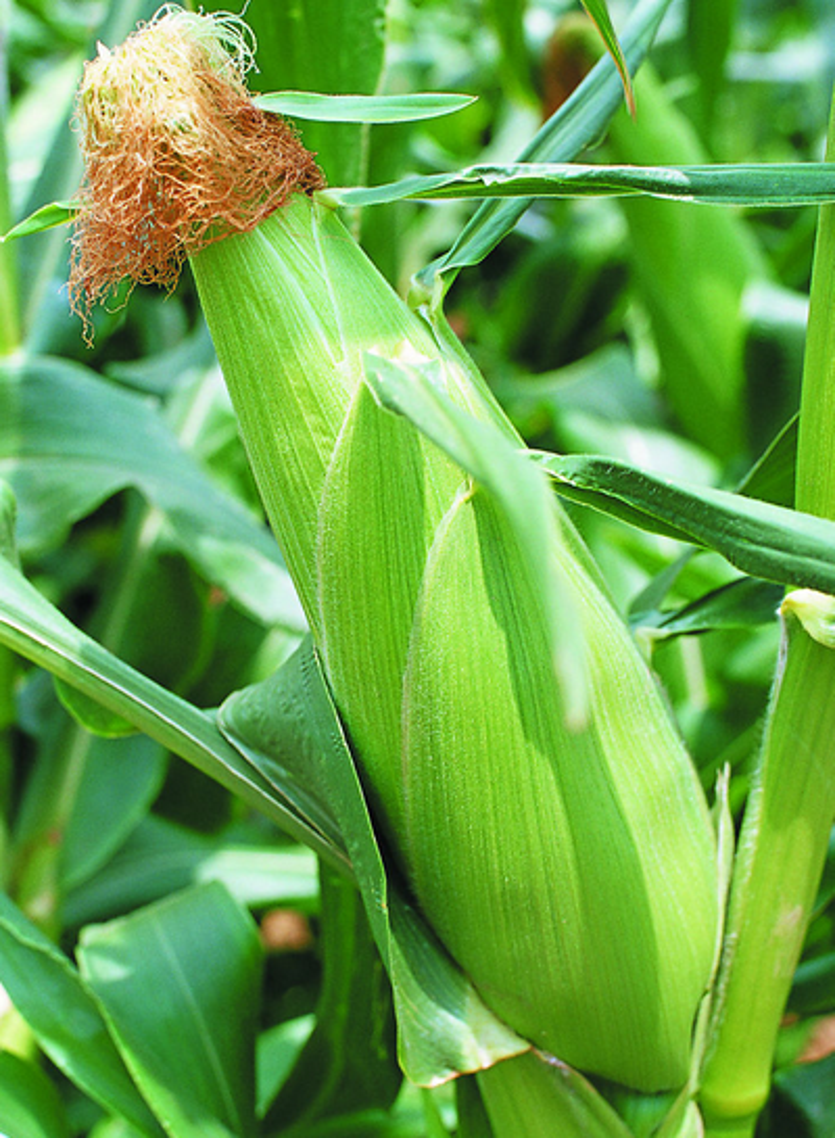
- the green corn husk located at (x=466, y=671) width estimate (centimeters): 7.0
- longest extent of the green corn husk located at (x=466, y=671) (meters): 0.232
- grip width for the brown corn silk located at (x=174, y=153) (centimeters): 5.9
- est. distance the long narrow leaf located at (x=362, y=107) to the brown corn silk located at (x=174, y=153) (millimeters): 49
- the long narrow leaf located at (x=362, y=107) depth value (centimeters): 35.0
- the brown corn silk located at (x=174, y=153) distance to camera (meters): 0.367
